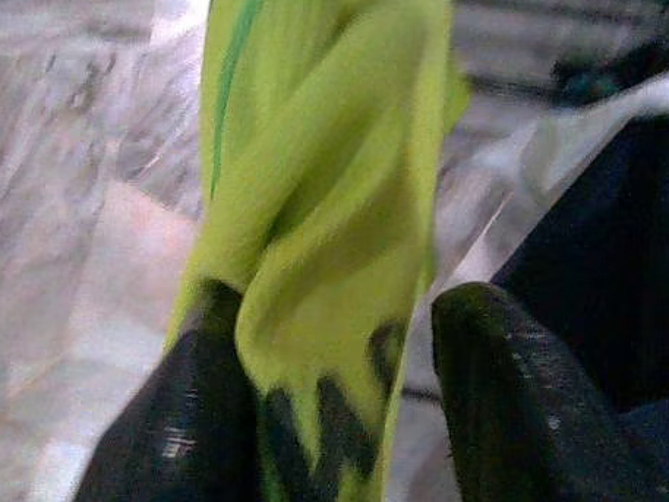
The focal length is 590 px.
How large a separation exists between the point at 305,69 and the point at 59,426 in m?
0.808

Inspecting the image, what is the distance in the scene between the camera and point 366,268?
0.082m

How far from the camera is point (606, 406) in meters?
0.066

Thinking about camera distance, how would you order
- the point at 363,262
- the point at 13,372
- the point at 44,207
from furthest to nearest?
the point at 44,207 → the point at 13,372 → the point at 363,262

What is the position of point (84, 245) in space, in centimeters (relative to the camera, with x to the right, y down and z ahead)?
(-40.7, -0.9, 94.1)

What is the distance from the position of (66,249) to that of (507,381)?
0.976 metres

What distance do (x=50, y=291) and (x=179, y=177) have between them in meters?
0.300

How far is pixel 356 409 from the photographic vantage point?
0.237 feet

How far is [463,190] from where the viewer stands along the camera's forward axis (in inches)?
41.56

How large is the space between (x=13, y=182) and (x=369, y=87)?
1.103 meters

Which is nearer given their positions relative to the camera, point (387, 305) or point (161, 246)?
point (387, 305)

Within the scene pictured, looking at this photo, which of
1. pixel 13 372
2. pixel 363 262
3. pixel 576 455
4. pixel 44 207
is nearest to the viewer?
pixel 576 455

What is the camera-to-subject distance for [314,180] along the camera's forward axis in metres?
0.081

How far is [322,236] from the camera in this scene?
0.078 meters

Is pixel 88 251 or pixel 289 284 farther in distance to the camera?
pixel 88 251

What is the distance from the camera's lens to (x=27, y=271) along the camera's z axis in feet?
2.960

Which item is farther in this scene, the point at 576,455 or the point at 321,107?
the point at 321,107

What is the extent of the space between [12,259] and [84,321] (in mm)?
178

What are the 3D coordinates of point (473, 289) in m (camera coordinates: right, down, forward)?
(0.020, 0.006, 0.089)

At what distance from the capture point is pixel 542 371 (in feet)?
0.227

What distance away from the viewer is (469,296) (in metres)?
0.087

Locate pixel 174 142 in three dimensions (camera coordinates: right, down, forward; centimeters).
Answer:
(-30.3, -20.4, 111.0)
